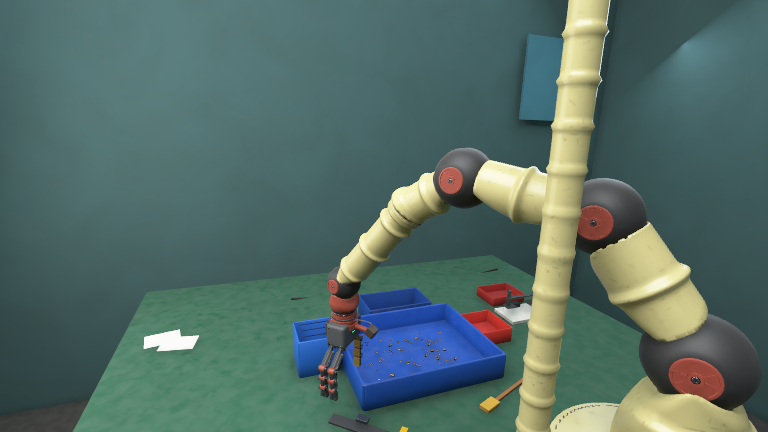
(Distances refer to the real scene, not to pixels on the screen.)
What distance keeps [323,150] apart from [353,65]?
1.710ft

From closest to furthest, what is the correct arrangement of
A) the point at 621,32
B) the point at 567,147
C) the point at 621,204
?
the point at 567,147
the point at 621,204
the point at 621,32

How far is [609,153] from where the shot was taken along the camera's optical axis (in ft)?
9.533

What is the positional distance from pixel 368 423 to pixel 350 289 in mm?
438

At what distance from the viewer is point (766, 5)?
6.592 ft

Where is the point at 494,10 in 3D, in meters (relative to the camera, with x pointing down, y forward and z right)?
(-1.320, 2.451, 0.710)

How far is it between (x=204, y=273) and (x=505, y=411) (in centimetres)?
176.5

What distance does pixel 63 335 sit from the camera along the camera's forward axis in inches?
79.05

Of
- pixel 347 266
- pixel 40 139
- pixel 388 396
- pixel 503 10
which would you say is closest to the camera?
pixel 347 266

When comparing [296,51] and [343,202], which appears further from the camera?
[343,202]

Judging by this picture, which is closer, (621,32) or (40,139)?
(40,139)

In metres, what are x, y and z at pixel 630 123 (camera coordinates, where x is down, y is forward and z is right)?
(-0.664, 2.738, 1.769)

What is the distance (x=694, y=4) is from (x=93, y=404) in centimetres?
350.6

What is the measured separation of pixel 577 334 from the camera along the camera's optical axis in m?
1.566

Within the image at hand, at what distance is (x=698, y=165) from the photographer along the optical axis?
234.7 cm

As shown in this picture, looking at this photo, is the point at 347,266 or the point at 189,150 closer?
the point at 347,266

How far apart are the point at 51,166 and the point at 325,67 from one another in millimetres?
1440

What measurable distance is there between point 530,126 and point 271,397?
2.436 m

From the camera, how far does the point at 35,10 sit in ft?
5.527

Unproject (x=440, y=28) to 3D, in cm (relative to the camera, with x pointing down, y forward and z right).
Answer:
(-115.6, 235.2, 34.8)

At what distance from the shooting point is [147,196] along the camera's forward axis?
2.000 m

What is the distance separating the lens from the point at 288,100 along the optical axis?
2.137 metres

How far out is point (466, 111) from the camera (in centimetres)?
254.3
